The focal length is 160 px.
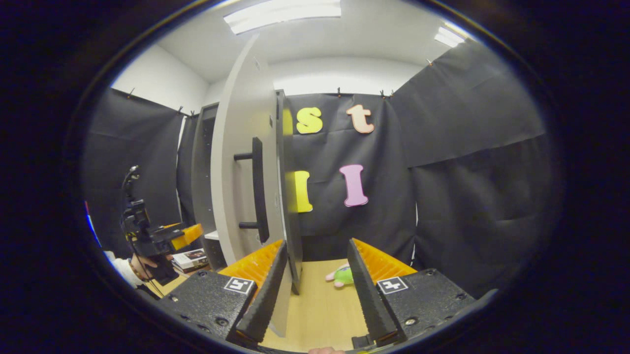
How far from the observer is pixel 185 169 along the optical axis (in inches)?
20.36

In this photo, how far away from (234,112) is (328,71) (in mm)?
1227

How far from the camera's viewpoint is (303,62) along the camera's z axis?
1.02 meters

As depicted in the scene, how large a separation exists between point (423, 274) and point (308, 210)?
2.716 feet

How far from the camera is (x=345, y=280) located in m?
0.48

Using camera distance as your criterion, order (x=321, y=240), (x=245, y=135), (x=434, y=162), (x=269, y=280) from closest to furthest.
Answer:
(x=269, y=280) < (x=245, y=135) < (x=434, y=162) < (x=321, y=240)

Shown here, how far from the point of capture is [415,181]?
768 mm

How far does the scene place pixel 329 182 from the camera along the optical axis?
2.905ft

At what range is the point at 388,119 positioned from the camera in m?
0.87

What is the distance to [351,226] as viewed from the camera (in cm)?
84.0

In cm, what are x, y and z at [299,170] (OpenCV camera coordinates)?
(-9.7, -6.8, 91.4)

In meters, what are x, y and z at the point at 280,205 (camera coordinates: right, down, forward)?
(-0.101, 0.082, 0.440)

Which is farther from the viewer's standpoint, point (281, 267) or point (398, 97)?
point (398, 97)

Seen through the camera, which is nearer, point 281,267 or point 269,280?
point 269,280

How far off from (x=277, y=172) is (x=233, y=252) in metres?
0.34

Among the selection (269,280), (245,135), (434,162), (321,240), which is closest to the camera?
(269,280)

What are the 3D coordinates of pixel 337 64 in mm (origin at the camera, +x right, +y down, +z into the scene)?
(183, -1102, 973)

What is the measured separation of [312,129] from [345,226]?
683mm

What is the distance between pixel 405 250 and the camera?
2.569 feet

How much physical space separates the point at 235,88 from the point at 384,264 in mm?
244

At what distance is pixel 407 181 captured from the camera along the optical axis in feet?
2.66

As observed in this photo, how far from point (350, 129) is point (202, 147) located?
802mm

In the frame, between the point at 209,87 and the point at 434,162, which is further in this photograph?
the point at 209,87
